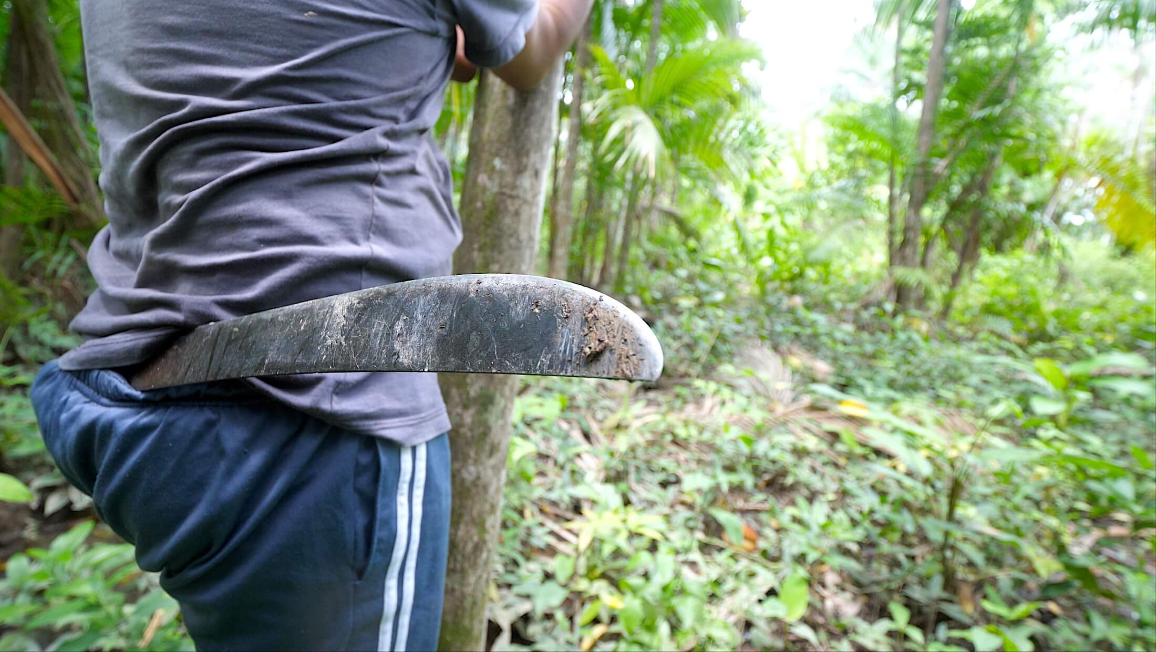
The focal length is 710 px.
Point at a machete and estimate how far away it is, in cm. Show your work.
Position in the image: (423, 334)
Endpoints: (132, 381), (645, 325)
Span in the image = √((645 - 132)² + (381 - 325)²) = 516 px
Real span ≈ 38.0 cm
Distance from the camera = focal length × real span / span in the image = 710 × 38.0 / 516 = 52.3 cm
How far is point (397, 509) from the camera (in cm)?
66.1
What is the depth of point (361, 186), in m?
0.654
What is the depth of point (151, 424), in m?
0.626
